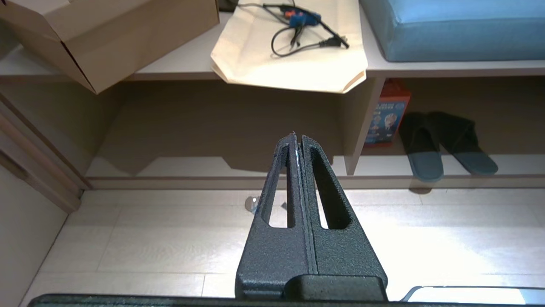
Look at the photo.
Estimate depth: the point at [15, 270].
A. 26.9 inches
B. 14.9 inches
A
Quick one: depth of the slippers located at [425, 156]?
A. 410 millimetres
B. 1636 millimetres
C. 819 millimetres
C
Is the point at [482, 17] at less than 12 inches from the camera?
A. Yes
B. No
B
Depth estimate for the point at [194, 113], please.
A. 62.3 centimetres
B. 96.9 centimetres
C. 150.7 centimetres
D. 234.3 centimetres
B
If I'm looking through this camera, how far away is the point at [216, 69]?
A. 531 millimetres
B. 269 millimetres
A
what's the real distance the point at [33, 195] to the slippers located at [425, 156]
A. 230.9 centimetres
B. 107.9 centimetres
B
